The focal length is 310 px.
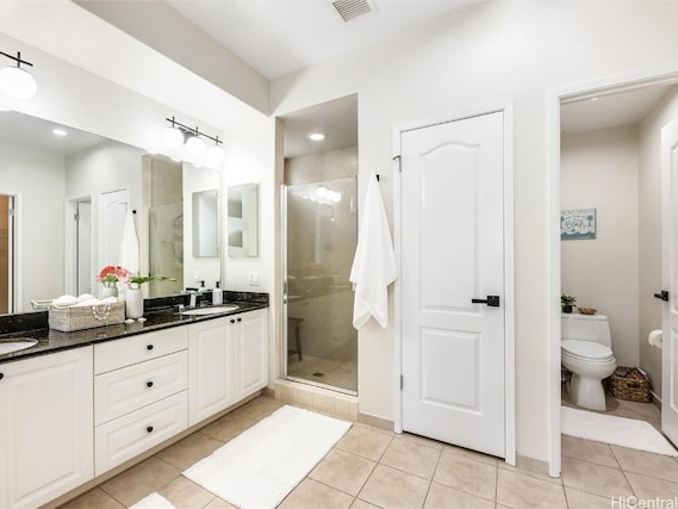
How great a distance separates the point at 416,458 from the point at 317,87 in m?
2.80

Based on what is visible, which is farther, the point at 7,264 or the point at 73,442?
the point at 7,264

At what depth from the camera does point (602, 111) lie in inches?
113

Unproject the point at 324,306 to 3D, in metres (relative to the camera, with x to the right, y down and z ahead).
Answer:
(-0.14, 0.49, 2.88)

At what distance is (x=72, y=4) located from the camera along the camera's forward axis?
1.50 metres

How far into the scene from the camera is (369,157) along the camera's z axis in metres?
2.35

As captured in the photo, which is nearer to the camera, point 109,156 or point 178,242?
point 109,156

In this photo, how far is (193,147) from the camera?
2740mm

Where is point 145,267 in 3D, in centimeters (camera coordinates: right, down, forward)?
(-157, 11, 246)

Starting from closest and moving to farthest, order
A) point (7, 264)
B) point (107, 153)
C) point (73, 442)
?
point (73, 442)
point (7, 264)
point (107, 153)

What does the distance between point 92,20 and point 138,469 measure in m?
2.55

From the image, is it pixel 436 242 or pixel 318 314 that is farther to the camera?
pixel 318 314

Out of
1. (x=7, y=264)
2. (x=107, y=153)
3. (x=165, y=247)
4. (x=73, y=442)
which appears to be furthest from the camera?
(x=165, y=247)

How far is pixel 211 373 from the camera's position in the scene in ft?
7.40

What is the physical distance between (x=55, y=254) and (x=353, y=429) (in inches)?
92.1

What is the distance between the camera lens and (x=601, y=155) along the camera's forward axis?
3.23 meters

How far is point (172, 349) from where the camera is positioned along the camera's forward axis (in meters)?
1.98

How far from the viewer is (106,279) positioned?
203 cm

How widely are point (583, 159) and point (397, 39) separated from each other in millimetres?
2396

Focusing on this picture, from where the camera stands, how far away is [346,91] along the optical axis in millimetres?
2447

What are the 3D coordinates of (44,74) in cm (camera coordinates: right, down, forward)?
(-182, -111, 185)

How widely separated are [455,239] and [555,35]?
1.26 metres

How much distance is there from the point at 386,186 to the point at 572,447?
2.12 m
